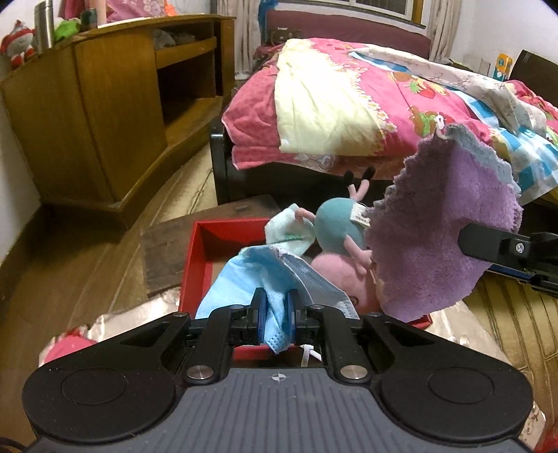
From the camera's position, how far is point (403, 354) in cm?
6.3

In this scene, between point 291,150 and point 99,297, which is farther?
point 99,297

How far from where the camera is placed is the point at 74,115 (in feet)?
1.485

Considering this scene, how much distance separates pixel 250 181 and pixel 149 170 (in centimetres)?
49.7

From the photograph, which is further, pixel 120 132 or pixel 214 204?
pixel 214 204

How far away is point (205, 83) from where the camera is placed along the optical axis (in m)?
1.258

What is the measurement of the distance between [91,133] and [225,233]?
49.5 cm

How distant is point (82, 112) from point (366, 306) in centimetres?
72.3

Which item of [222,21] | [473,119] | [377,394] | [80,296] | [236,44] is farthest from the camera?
[236,44]

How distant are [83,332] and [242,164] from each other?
1.296 feet

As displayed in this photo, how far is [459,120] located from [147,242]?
0.650m

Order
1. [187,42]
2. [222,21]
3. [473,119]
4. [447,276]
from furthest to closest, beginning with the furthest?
[222,21]
[187,42]
[473,119]
[447,276]

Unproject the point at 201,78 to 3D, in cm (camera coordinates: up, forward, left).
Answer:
(88.5, 122.8, 43.2)

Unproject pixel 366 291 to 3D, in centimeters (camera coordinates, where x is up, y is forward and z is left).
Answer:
(-6.7, 29.8, -10.6)

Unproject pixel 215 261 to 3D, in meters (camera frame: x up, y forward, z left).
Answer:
(-0.040, 0.391, 0.096)

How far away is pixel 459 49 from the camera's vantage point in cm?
182.9

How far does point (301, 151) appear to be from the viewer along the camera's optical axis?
444 millimetres

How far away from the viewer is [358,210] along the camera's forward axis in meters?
0.301

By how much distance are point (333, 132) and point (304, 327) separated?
391 mm

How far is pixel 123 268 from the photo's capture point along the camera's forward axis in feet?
2.206

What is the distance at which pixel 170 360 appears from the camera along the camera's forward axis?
0.069 m

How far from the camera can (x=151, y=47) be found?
1.959 ft

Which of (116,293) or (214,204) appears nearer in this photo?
(116,293)
